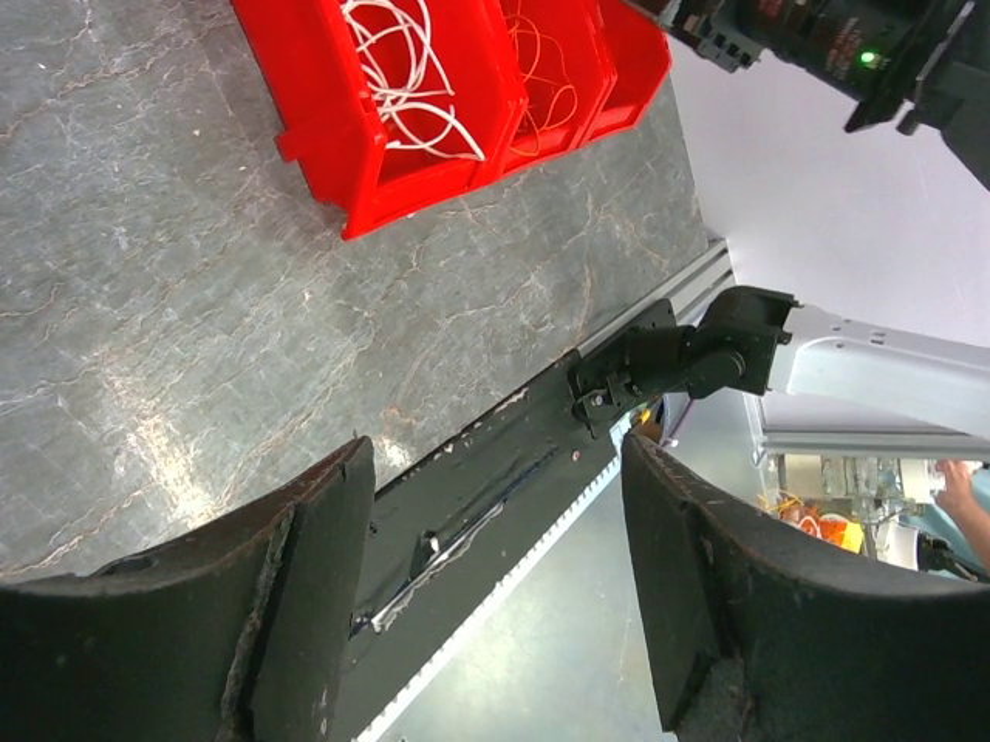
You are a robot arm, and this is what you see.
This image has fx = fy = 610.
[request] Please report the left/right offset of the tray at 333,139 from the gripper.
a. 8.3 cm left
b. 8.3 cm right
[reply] a. 8.3 cm left
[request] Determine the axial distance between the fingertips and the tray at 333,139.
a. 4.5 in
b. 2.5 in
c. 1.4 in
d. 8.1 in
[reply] d. 8.1 in
